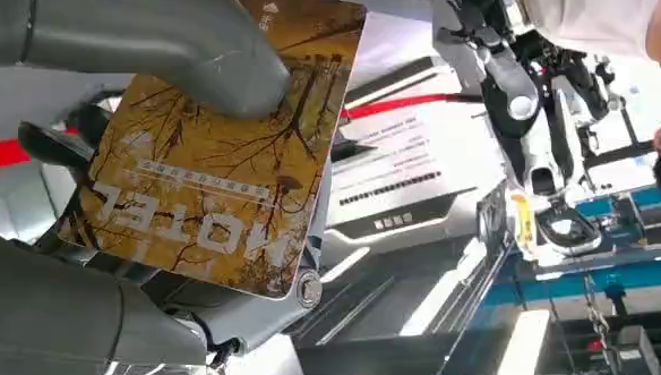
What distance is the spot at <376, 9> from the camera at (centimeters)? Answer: About 396 cm.
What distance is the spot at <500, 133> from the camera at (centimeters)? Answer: About 200 cm.
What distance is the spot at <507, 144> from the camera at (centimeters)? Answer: About 201 cm.
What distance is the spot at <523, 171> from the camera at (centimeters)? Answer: About 189 cm.
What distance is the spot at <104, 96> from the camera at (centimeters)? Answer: About 349 cm.
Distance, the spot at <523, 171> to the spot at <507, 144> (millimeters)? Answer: approx 160 mm
